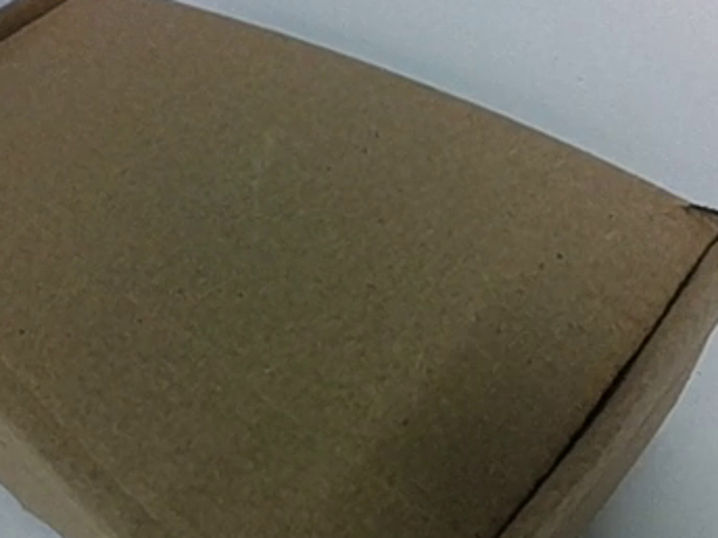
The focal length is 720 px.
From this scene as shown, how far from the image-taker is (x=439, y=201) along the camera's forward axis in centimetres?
10.3

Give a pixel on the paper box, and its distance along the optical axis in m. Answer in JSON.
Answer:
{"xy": [282, 340], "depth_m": 0.088}

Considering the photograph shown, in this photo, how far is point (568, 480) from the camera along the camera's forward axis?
7.4 centimetres

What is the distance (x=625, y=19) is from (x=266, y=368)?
0.215 meters

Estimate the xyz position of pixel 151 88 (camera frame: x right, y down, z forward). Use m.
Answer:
(-0.039, -0.034, 0.129)

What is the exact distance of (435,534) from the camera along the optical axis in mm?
71

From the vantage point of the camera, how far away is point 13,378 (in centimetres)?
8.8

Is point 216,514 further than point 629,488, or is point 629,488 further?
point 629,488

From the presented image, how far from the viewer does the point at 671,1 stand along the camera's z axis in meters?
0.250

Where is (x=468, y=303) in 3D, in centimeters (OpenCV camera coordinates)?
(1.4, 0.4, 9.1)

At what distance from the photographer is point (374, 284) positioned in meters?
0.094

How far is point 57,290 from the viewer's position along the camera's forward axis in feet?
0.317

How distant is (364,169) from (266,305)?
0.029 meters

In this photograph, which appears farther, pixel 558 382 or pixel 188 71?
pixel 188 71

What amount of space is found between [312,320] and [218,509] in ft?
0.089

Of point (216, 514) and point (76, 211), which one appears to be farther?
point (76, 211)

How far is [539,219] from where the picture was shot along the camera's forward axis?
100 mm
